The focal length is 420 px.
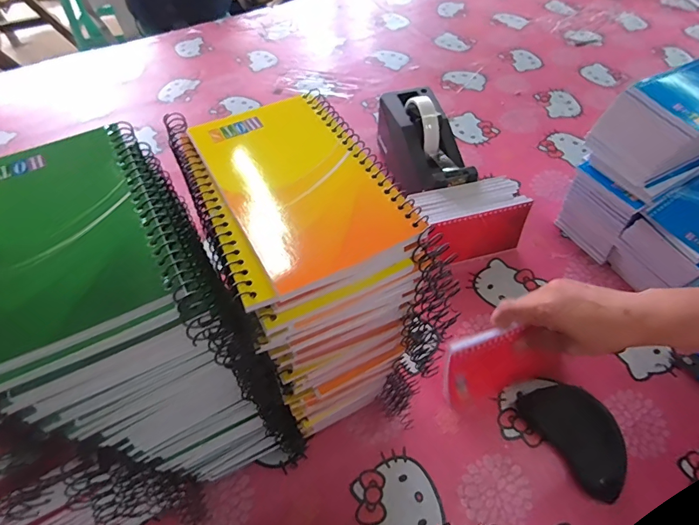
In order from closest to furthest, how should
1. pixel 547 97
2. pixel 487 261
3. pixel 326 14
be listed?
1. pixel 487 261
2. pixel 547 97
3. pixel 326 14

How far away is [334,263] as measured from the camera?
0.20 metres

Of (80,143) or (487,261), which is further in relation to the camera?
(487,261)

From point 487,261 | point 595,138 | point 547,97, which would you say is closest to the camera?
point 595,138

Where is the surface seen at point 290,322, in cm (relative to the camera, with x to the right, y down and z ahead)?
(-2.8, 2.8, 19.7)

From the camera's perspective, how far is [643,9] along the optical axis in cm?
96.2

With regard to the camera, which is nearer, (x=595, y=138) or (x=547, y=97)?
(x=595, y=138)

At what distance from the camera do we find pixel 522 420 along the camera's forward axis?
0.42m

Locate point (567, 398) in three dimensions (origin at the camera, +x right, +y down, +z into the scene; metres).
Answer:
(0.217, 0.136, 0.415)

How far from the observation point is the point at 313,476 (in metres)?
0.39

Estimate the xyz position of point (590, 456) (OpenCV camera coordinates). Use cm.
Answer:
(22.2, 17.8, 38.4)

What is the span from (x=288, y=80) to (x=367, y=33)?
238 mm

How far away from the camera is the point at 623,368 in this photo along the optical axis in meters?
0.45

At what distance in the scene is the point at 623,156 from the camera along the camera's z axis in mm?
450

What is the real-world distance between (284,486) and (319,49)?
0.81 metres

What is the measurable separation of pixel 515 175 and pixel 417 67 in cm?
33.0

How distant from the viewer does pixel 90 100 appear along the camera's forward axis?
0.76 m

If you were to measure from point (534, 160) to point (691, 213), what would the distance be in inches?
9.39

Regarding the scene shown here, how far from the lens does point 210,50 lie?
86.8cm

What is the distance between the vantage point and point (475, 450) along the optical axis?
0.41 meters

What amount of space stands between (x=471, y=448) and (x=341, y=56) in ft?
2.46

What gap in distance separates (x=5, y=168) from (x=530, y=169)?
2.052ft

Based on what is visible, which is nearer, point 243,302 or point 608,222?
point 243,302
